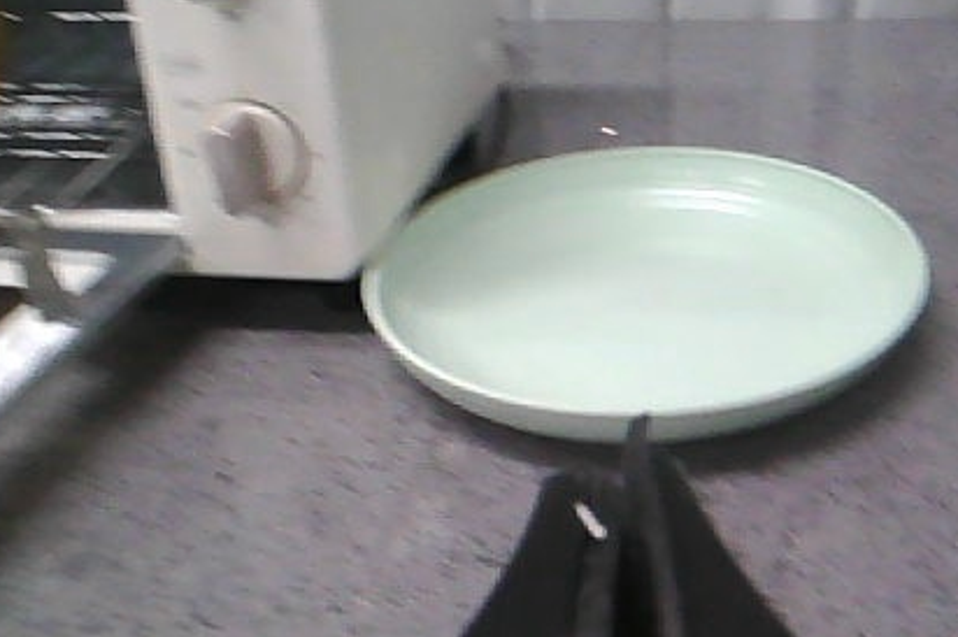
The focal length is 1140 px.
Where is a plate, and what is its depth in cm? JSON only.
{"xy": [708, 291], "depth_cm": 43.3}
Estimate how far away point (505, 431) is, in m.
0.369
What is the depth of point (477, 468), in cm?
35.3
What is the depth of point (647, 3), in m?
0.762
